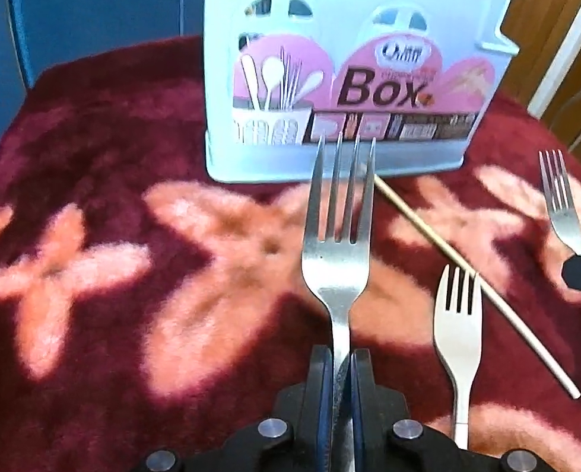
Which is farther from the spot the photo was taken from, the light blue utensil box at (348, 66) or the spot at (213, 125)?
the spot at (213, 125)
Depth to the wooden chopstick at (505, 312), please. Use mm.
165 millimetres
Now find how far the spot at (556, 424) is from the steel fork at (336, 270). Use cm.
13.7 centimetres
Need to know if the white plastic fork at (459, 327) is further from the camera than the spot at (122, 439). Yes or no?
yes
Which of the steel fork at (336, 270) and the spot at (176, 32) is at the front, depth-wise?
the steel fork at (336, 270)
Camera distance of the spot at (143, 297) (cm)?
16.0 centimetres
